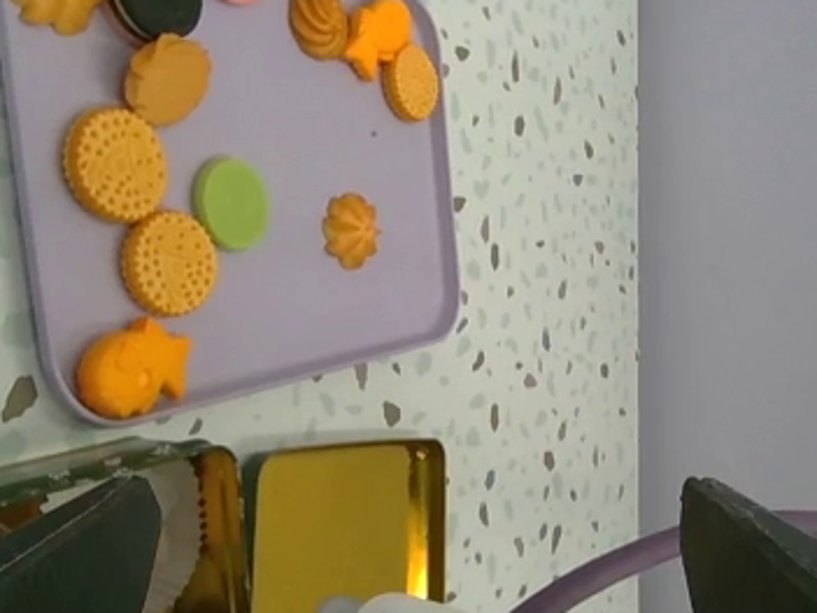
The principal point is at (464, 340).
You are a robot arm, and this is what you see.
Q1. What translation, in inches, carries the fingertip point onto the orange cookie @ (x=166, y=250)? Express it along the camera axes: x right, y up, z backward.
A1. (-4.9, 2.5, -10.0)

